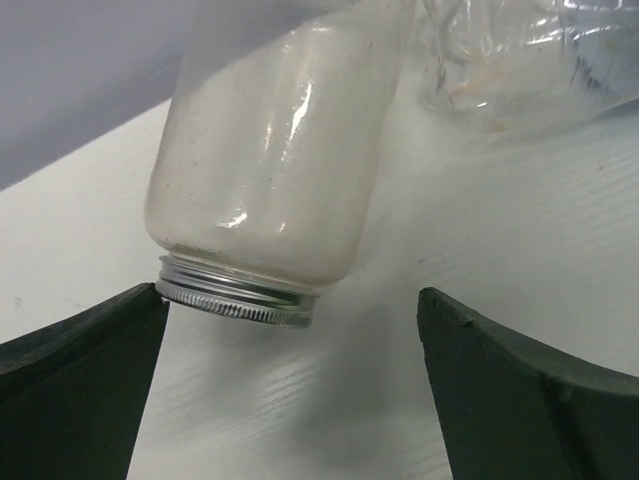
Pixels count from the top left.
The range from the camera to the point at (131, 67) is 19 cm.
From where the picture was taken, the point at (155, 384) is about 18 cm away.
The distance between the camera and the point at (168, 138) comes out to 14 cm.
